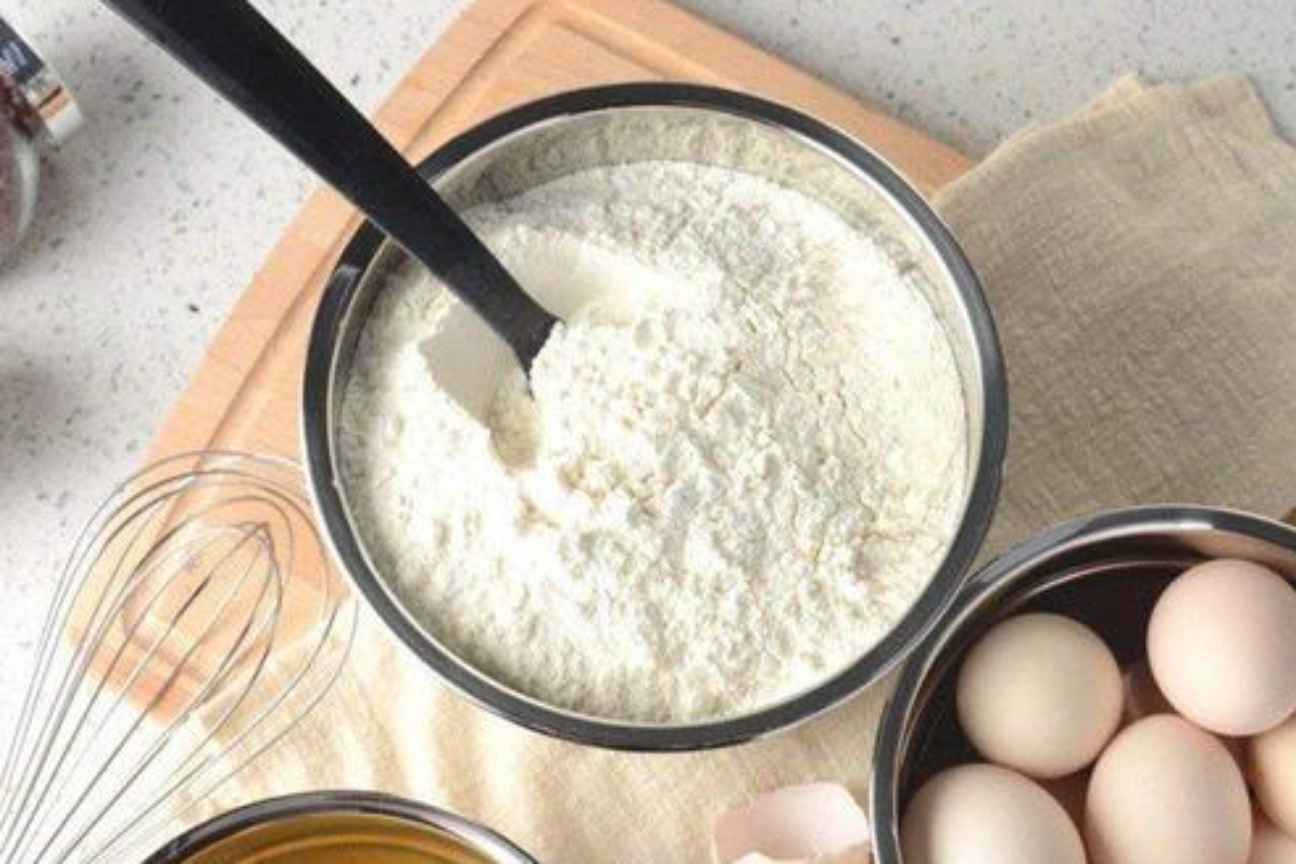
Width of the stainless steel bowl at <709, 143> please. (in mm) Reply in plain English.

The real width of the stainless steel bowl at <709, 143> is roughly 177 millimetres.

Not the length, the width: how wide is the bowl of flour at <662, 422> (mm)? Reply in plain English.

The span of the bowl of flour at <662, 422> from edge to edge is 176 millimetres.

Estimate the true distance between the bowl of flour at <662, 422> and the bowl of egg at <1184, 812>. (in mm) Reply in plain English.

In the real scene, the bowl of flour at <662, 422> and the bowl of egg at <1184, 812> are separated by 163 millimetres, point to point.

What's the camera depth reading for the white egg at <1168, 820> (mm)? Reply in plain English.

The white egg at <1168, 820> appears at a camera distance of 749 millimetres.

